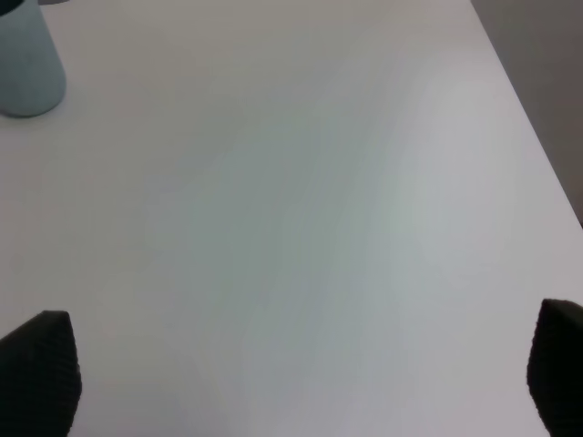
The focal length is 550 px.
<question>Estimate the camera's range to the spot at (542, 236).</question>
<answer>449 mm</answer>
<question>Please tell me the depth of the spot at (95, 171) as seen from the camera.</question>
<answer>458 mm</answer>
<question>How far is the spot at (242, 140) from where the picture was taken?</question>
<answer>492 mm</answer>
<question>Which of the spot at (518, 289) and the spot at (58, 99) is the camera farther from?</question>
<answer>The spot at (58, 99)</answer>
